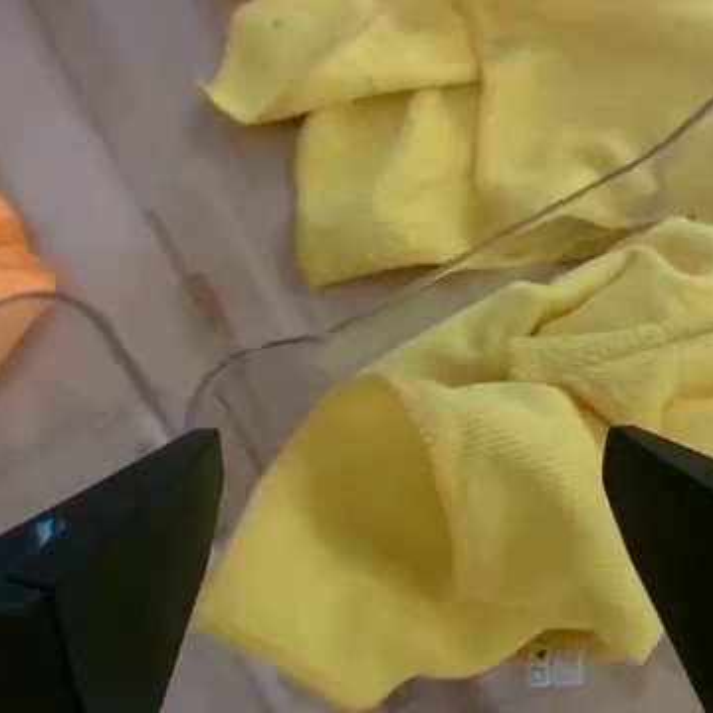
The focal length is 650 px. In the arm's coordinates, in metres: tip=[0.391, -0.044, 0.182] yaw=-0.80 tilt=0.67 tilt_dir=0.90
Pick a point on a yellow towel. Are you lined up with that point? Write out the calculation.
Yellow towel: at (426, 547)
Going straight down, the gripper lands at: (434, 502)
Offset right in the image: about -0.003 m
Offset up in the image: about -0.011 m
Image right, in the arm's axes = (cos(yaw), sin(yaw)) = (cos(-0.80), sin(-0.80)) = (0.697, -0.717)
Image up, in the arm's axes = (-sin(yaw), cos(yaw)) = (0.717, 0.697)
Move = offset right * image right + offset up * image up = -0.003 * (0.697, -0.717) + (-0.011) * (0.717, 0.697) = (-0.010, -0.006) m
Goal = tip + move = (0.391, -0.044) + (-0.010, -0.006) = (0.381, -0.050) m
Length of the move = sqrt((-0.010)^2 + (-0.006)^2) = 0.012 m
Lined up (within 0.02 m)? 0.012 < 0.02, so yes
